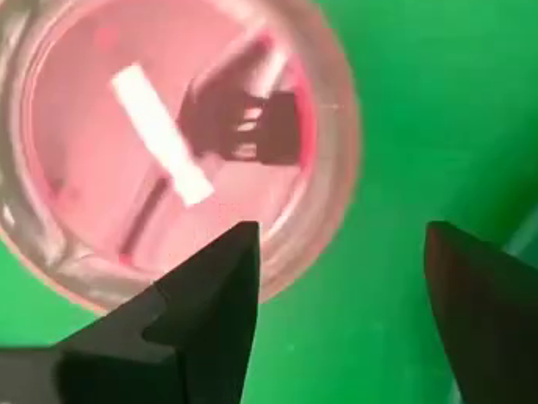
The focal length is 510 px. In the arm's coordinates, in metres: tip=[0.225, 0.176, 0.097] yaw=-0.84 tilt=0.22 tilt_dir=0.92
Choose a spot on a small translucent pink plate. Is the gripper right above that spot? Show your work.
Small translucent pink plate: pixel (161, 127)
Going straight down, the gripper lands at: (335, 181)
Gap right in the image ≈ -0.069 m
Gap up in the image ≈ 0.022 m
Image right, in the arm's axes = (cos(yaw), sin(yaw)) = (cos(-0.84), sin(-0.84)) = (0.667, -0.745)
Image up, in the arm's axes = (-sin(yaw), cos(yaw)) = (0.745, 0.667)
Move = gap right × image right + gap up × image up = -0.069 × (0.667, -0.745) + 0.022 × (0.745, 0.667) = (-0.030, 0.066) m
New position = tip + move = (0.225, 0.176) + (-0.030, 0.066) = (0.195, 0.242) m
Distance to move = √((-0.030)² + 0.066²) = 0.072 m
Lined up (within 0.02 m)? 0.072 ≥ 0.02, so no
